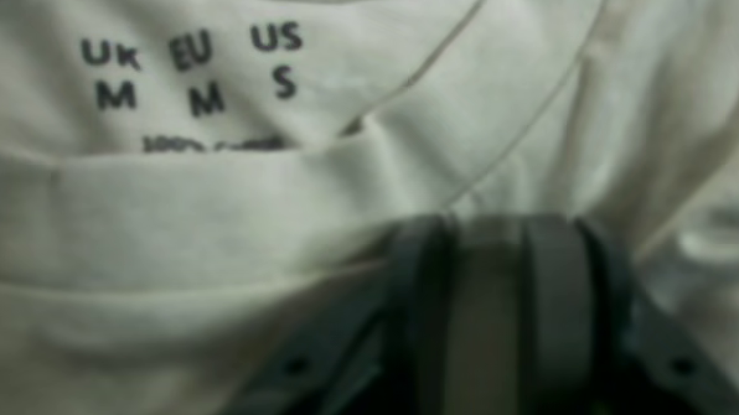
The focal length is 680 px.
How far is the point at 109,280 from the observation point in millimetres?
116

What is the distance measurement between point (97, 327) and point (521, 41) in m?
0.084

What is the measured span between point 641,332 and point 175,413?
2.92 inches

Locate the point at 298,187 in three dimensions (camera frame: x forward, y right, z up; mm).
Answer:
(117, -11, 3)

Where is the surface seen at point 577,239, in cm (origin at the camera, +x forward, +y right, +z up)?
(9.0, 2.9, -0.4)

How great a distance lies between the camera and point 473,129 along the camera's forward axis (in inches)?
4.60

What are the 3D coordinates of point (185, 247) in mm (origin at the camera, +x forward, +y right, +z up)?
(116, -29, -7)

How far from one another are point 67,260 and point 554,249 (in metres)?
0.077

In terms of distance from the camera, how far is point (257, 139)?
122mm

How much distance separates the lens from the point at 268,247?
11.6 cm

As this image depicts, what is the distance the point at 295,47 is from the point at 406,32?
0.019 m

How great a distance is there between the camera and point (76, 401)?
4.49 inches

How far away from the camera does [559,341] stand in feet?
0.265

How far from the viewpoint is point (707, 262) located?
0.102 metres

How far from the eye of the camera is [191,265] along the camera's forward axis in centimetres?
11.6

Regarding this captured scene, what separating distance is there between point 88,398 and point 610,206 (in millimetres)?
91

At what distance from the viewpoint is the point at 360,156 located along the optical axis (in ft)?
0.383

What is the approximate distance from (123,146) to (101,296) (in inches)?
1.00
